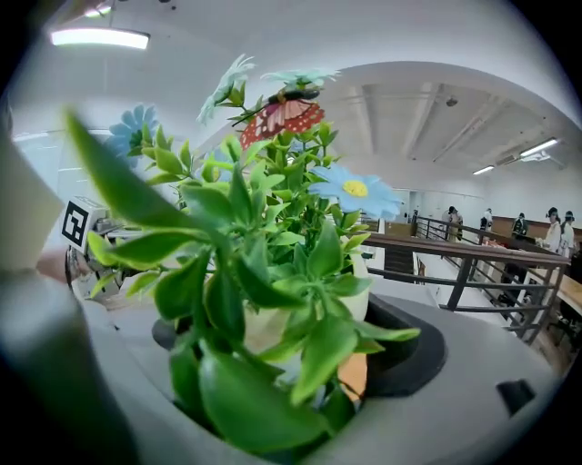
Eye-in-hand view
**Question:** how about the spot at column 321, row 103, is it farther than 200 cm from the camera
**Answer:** yes

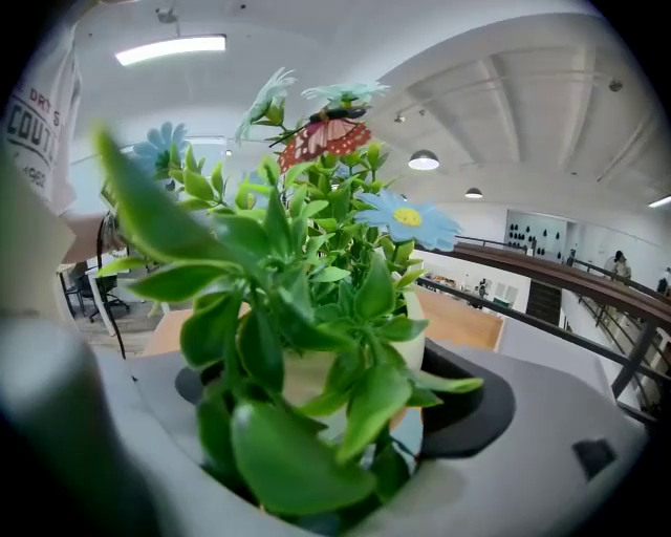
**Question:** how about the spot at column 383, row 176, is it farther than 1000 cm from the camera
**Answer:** no

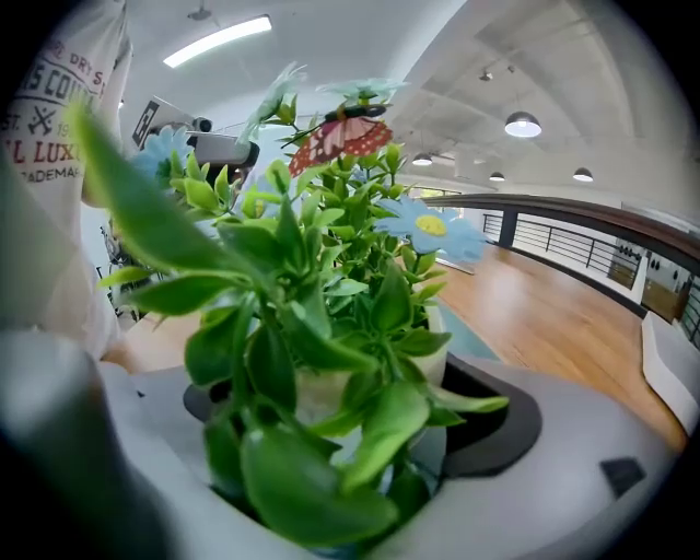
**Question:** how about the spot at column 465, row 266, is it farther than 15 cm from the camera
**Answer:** yes

